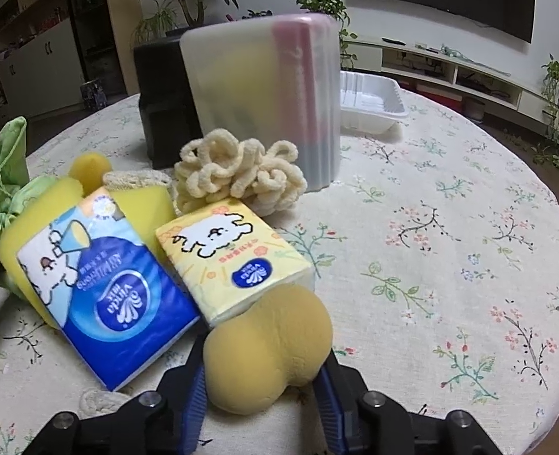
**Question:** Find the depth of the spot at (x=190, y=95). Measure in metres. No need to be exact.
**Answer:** Depth: 0.2 m.

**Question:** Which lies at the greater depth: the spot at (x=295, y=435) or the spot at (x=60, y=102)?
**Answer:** That's the spot at (x=60, y=102).

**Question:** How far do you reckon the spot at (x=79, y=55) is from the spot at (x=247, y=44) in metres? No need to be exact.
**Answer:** Looks like 2.8 m.

